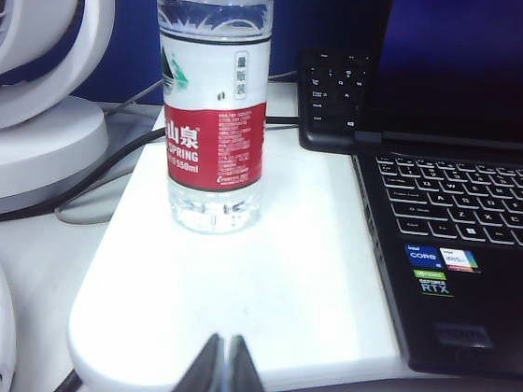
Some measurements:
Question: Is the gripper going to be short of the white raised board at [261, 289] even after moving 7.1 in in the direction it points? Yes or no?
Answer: no

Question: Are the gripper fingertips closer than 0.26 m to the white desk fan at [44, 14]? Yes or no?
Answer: no

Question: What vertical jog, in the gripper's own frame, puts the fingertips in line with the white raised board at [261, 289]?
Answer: down by 3.8 in

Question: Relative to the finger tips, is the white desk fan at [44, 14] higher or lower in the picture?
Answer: higher

